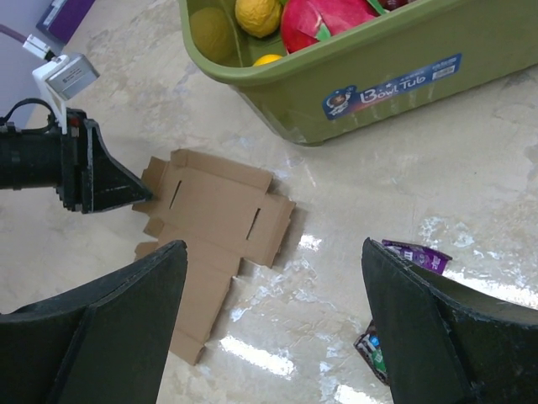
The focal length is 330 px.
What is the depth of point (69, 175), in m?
0.333
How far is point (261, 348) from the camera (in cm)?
34.6
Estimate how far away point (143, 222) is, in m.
0.453
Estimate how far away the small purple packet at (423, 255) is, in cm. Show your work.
Real size ≈ 5.9 cm
Edges: (384, 239), (446, 265)
Apparent size = sqrt((446 - 384)^2 + (265 - 239)^2) = 67 px
Depth = focal length * real size / apparent size = 330 * 5.9 / 67 = 29.1 cm
